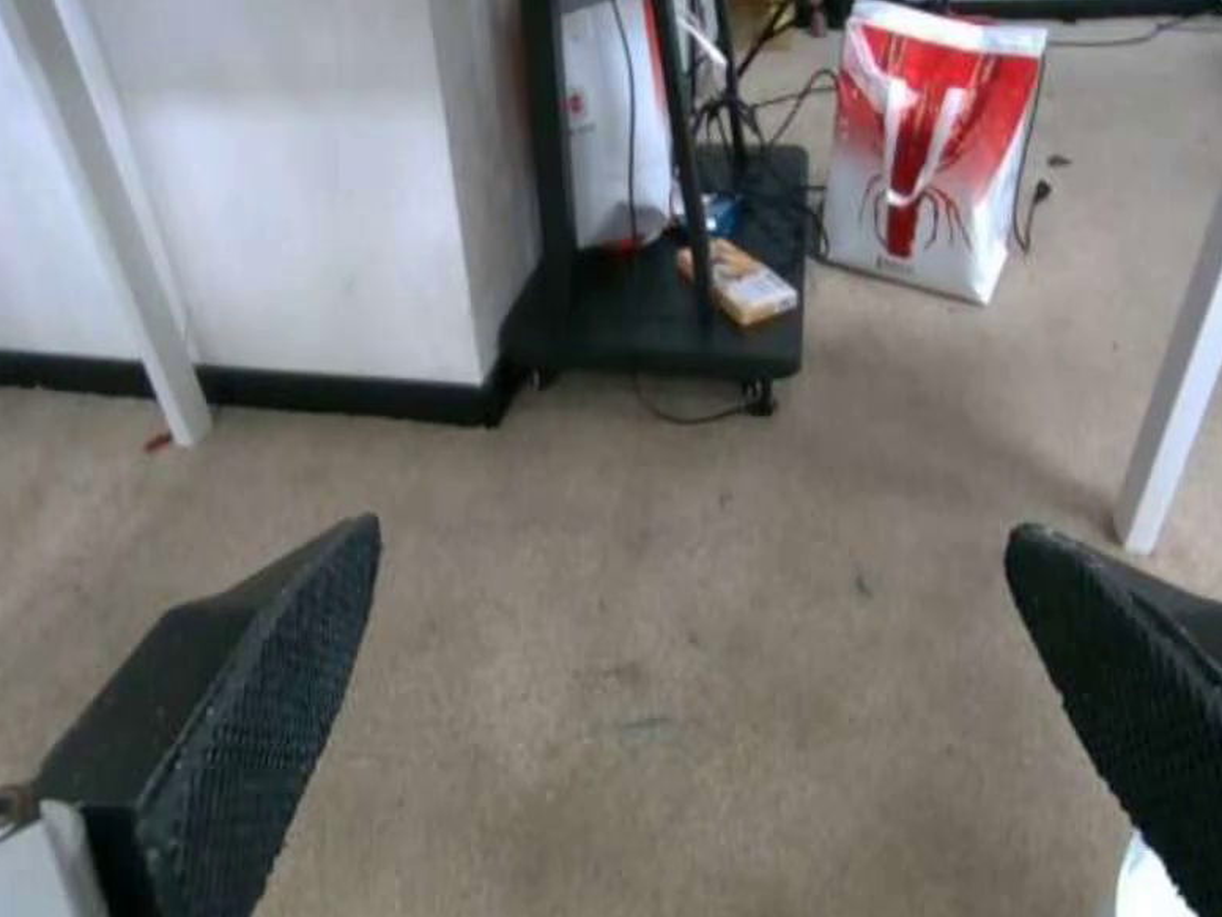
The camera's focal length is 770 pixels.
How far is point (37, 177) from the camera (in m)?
1.007
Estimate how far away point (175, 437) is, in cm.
105.3
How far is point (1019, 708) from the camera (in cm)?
69.5
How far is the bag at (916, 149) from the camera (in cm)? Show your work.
Actual size ~ 27.0 cm
Opposite edges: (835, 135), (1018, 167)
Size in the image = sqrt((1018 - 835)**2 + (167 - 135)**2) = 186 px
Depth = focal length * actual size / size in the image = 770 * 27.0 / 186 = 111.8 cm
